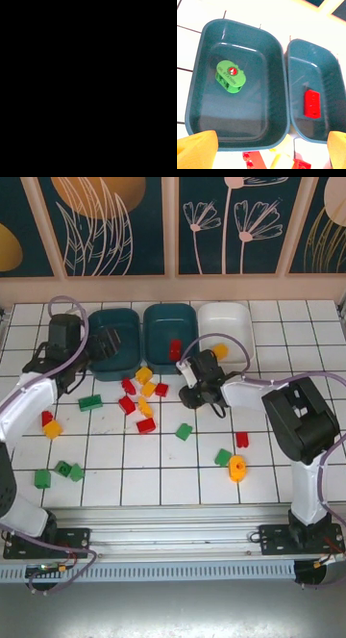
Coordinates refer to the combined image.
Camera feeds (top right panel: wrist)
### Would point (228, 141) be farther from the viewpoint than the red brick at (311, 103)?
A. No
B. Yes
A.

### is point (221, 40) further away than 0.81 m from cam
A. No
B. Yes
A.

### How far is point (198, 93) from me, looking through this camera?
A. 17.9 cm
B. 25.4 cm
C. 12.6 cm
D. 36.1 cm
B.

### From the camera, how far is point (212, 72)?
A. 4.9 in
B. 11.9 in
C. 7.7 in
B.

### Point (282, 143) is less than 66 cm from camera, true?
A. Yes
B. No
A.

